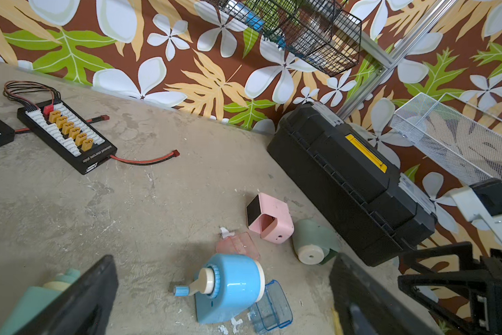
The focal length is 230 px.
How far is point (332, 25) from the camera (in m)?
0.60
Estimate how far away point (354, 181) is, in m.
0.56
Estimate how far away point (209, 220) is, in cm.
42.1
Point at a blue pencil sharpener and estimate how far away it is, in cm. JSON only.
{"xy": [226, 289], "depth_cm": 26.3}
